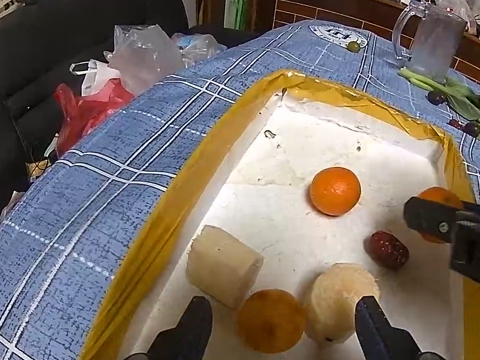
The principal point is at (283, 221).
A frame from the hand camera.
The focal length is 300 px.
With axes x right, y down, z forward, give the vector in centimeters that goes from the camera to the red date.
(6.5, 1.6, 18.0)
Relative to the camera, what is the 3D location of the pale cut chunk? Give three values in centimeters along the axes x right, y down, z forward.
(-3.0, 2.0, 14.2)
